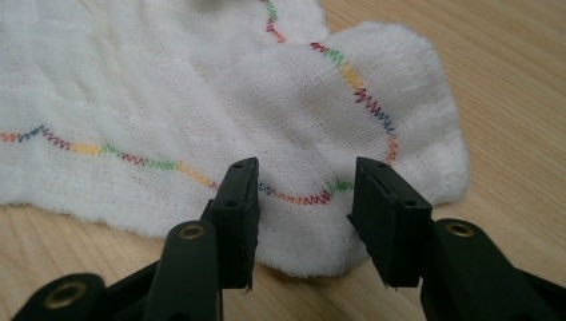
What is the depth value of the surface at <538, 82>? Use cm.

It's 14.5 cm away.

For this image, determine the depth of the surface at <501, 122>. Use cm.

The surface at <501, 122> sits about 13.4 cm away.

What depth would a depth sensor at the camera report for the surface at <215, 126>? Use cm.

11.0 cm from the camera.

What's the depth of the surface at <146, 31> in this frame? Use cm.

Looks like 14.4 cm.

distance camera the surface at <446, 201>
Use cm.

The depth is 10.7 cm.

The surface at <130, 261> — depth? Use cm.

10.3 cm or so.

